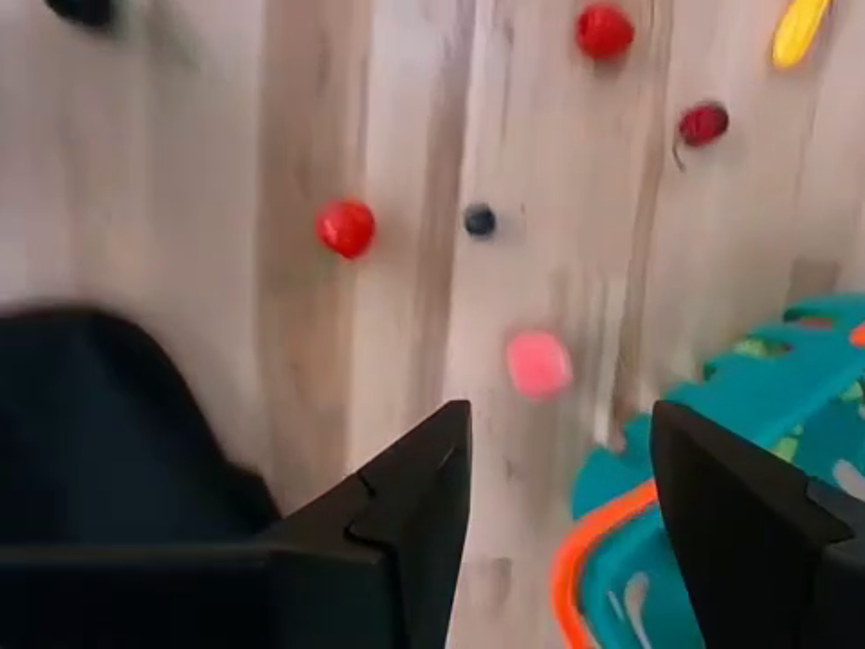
> Check whether the width of the pink ball @ 537,354 is under 6 centimeters.
A) No B) Yes
B)
> For this image, determine the depth of the pink ball @ 537,354.
A) 5.9 centimeters B) 12.6 centimeters C) 26.9 centimeters D) 57.6 centimeters
C)
